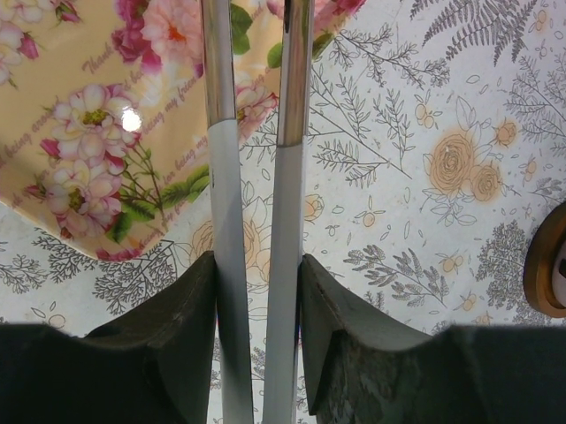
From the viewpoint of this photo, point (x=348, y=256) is 250 mm away.
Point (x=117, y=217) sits 179 mm from the camera.
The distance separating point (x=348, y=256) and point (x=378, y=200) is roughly 41 mm.
